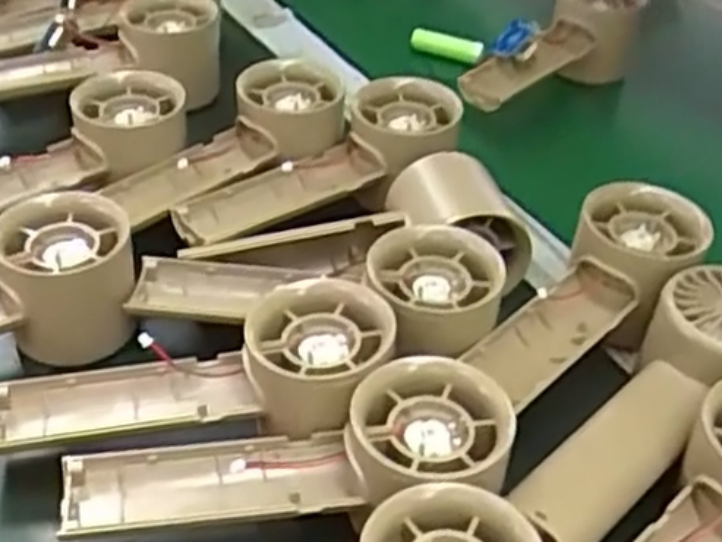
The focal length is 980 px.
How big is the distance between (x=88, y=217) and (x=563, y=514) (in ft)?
0.77

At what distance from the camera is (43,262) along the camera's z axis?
40.5cm

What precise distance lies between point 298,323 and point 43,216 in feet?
0.43

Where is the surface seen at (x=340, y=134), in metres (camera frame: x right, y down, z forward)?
(-0.011, -0.072, 0.512)

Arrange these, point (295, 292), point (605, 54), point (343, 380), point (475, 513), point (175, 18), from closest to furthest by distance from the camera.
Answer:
point (475, 513) → point (343, 380) → point (295, 292) → point (175, 18) → point (605, 54)

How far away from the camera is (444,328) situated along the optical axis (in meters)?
0.39

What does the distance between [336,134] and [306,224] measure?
0.08 meters

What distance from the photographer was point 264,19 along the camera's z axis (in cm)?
70.2

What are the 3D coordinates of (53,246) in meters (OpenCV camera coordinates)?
(-0.131, -0.010, 0.416)

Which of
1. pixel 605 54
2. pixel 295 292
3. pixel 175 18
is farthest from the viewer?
pixel 605 54

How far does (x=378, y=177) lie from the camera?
1.633ft

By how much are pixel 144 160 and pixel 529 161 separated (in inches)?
12.33

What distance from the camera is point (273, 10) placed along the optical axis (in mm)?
702

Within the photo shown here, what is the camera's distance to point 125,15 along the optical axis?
584 millimetres

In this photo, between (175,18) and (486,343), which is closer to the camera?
(486,343)

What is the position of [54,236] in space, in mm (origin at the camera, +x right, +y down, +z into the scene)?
(-133, -15, 424)

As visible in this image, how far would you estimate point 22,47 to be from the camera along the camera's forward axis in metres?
0.59

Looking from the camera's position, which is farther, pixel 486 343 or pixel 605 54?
pixel 605 54

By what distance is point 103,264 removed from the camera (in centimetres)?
40.1

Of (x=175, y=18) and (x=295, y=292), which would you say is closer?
(x=295, y=292)

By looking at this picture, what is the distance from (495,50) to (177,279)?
28.0cm

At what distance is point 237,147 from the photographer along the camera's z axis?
512mm

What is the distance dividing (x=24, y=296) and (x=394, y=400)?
6.37 inches
